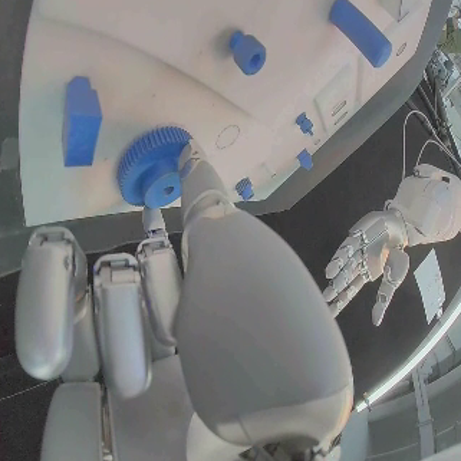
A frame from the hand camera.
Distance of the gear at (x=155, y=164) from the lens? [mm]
~119 mm
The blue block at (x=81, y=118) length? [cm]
~3.2 cm
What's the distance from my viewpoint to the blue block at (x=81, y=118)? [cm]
~5.6 cm
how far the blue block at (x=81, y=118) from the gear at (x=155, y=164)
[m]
~0.064 m
